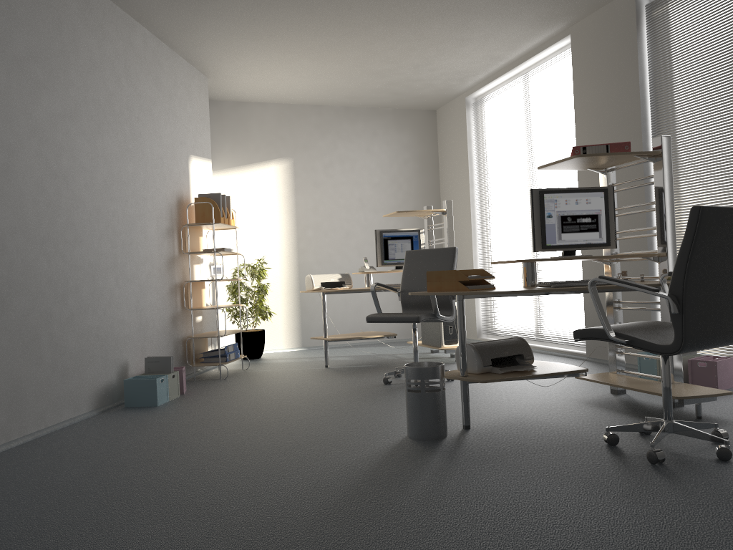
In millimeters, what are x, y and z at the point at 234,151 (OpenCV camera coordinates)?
(-1557, -1456, 7483)

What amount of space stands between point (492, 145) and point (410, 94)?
1.19 metres

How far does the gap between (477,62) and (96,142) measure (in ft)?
12.8

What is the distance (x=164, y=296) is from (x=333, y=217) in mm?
2928

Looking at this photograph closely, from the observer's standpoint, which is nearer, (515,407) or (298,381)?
(515,407)

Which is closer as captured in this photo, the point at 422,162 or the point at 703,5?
the point at 703,5

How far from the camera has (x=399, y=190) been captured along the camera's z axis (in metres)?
8.15

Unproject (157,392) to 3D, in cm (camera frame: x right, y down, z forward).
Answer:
(-147, 82, 446)

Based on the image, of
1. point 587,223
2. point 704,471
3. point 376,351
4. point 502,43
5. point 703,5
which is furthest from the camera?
point 376,351

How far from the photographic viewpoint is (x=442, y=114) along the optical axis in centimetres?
818

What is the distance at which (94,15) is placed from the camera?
14.8ft

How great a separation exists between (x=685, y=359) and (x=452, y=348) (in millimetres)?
2135

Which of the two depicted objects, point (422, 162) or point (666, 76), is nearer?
point (666, 76)

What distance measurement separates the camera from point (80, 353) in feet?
13.6

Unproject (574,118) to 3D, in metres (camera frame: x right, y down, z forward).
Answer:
(1.91, -1.44, 5.84)

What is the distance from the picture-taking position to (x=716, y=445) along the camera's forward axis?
2848 mm

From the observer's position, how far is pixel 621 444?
9.66 feet

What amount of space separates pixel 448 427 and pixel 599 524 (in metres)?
1.42

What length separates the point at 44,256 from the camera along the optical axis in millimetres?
3830

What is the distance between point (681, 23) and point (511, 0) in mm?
1272

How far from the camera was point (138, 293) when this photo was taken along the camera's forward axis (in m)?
4.95

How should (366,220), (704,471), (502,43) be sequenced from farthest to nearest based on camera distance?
1. (366,220)
2. (502,43)
3. (704,471)

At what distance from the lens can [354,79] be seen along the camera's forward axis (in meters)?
6.89
